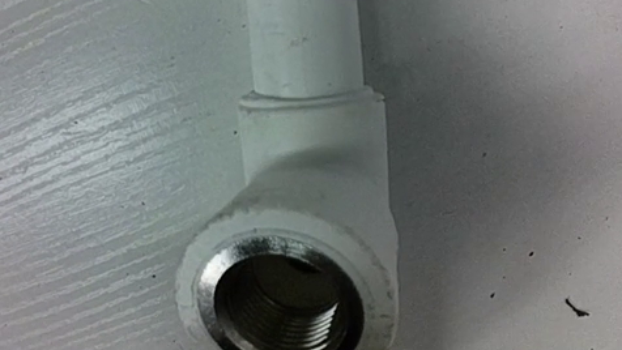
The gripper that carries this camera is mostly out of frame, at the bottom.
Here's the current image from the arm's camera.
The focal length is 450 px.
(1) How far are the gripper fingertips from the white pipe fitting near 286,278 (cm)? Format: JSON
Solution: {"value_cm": 2.4}
